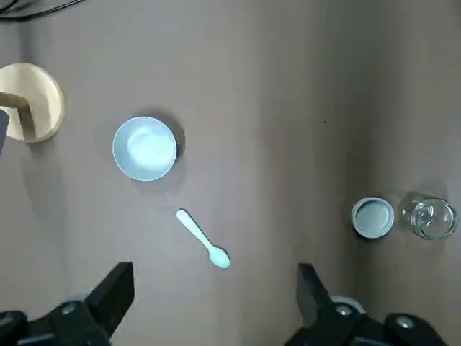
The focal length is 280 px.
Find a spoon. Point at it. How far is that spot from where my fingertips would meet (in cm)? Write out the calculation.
Where the fingertips would meet: pixel (217, 267), depth ≈ 15.6 cm
Spoon: pixel (203, 240), depth ≈ 58.8 cm
Forward = object depth - fingertip depth = 58.8 - 15.6 = 43.2 cm
Right of the fingertips ≈ -5.1 cm
Down from the fingertips ≈ 8.3 cm
Straight-line distance = √(forward² + right² + down²) = √(43.2² + (-5.1)² + 8.3²) = 44.3 cm
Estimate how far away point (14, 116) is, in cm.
55.3
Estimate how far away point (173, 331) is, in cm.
61.8
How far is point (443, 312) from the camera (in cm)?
61.5
